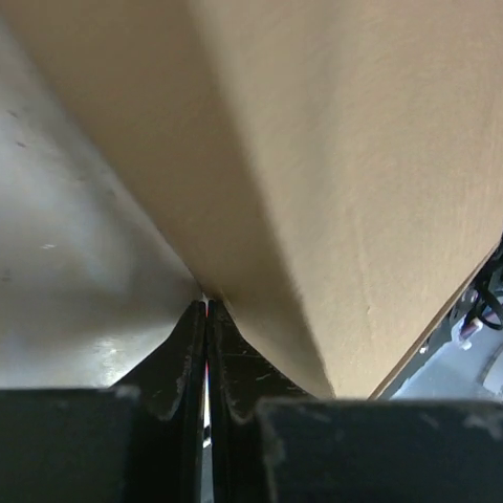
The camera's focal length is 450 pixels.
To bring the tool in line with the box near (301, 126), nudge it right.
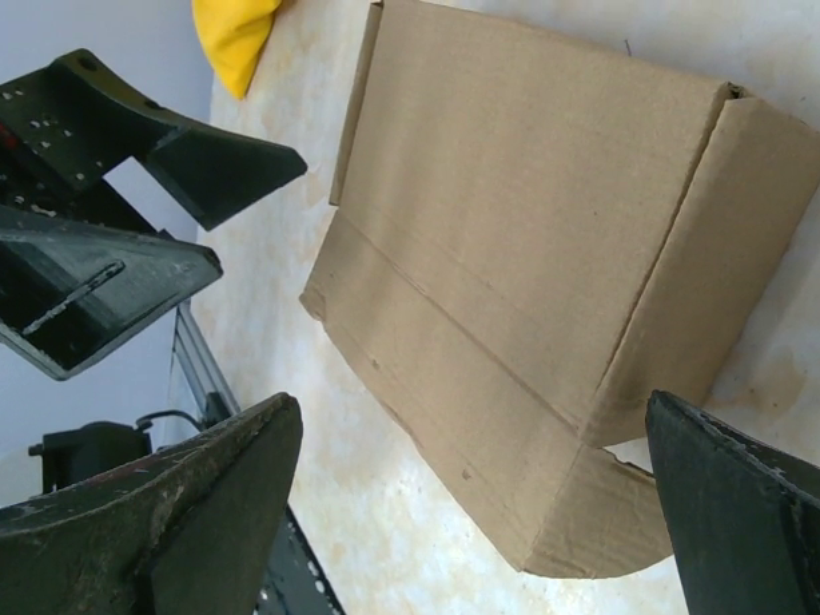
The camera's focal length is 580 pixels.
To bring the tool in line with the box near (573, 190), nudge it right.
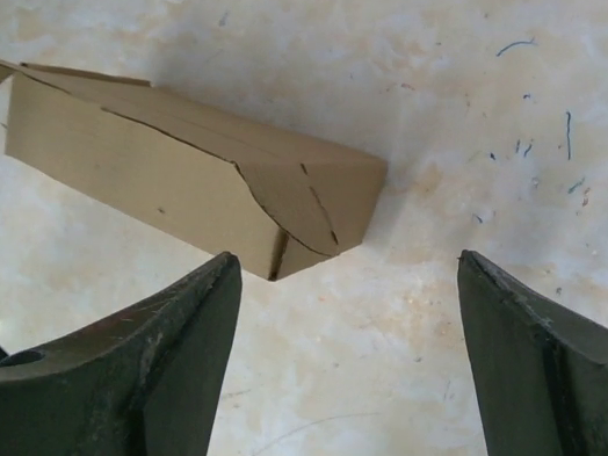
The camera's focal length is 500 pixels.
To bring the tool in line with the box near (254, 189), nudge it left.
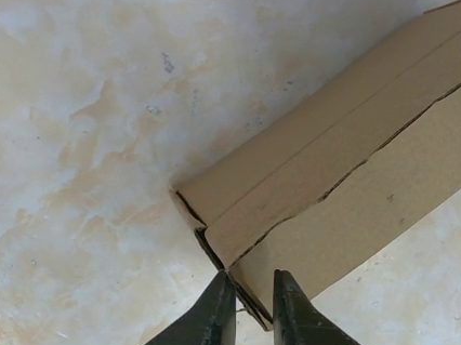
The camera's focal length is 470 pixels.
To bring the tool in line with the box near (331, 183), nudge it right.
